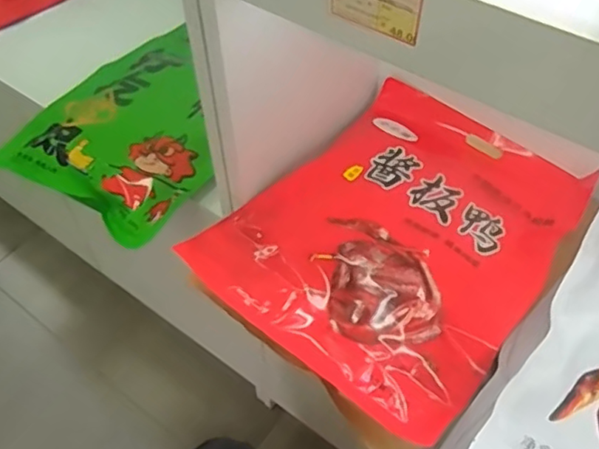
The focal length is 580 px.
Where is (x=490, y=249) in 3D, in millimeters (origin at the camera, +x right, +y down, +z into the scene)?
(221, 30, 664)

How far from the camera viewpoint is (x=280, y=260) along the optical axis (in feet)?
2.09

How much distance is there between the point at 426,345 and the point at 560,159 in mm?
357

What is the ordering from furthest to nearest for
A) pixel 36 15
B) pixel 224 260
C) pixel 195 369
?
pixel 195 369 → pixel 36 15 → pixel 224 260

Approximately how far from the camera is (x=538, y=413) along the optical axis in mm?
529

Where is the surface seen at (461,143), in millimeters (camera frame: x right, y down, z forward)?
(223, -111, 785)

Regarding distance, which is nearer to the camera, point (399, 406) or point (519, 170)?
point (399, 406)

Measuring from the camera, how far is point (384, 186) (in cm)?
71.4

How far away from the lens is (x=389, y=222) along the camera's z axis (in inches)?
26.65

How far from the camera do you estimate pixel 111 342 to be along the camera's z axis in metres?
1.34

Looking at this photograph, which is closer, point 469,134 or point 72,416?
point 469,134

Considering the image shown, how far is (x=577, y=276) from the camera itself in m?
0.63

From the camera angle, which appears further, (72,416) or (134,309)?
(134,309)

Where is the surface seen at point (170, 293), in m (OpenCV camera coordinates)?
(-0.242, 0.130, 1.102)

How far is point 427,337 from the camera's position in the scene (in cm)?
57.5

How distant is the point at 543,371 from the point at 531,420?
0.189 ft

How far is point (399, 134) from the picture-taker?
799 millimetres

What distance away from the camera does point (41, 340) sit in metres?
1.26

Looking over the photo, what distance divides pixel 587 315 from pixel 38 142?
73.8cm

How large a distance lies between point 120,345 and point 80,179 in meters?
0.64

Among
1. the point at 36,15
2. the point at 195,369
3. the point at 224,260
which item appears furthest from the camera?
the point at 195,369

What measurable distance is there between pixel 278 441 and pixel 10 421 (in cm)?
53.3

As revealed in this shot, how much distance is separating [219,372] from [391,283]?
28.53 inches
